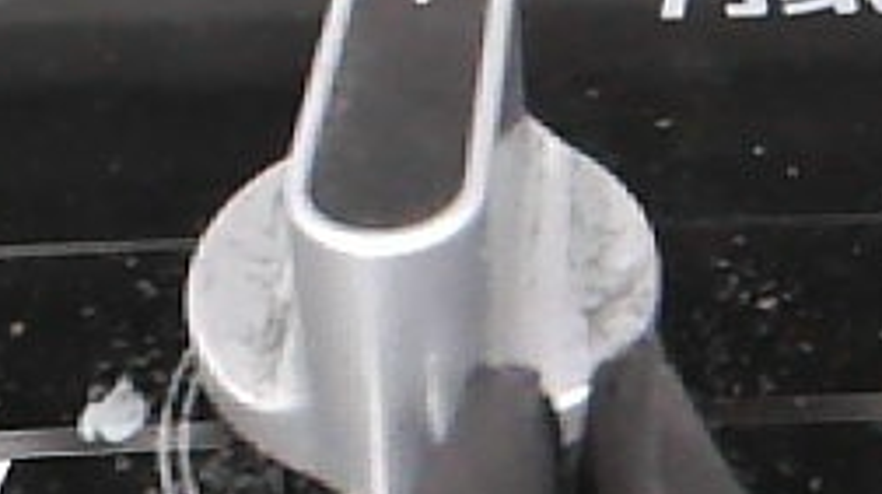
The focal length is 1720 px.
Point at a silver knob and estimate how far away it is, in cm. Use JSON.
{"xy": [435, 239], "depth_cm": 12.8}
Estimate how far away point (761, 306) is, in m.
0.179
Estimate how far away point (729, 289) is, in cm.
18.1
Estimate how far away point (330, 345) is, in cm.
13.4
